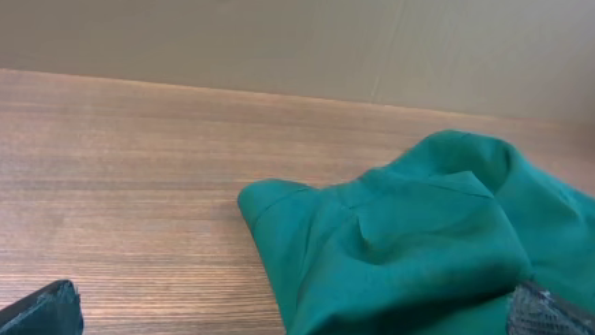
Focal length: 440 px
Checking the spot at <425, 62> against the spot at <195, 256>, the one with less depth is the spot at <195, 256>.
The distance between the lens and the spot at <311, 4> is 57 cm.
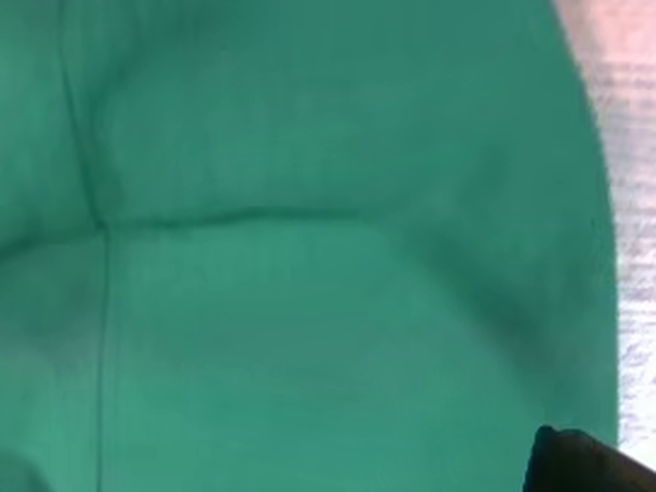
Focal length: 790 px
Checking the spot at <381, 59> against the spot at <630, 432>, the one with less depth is the spot at <381, 59>.
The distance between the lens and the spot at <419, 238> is 20 cm.
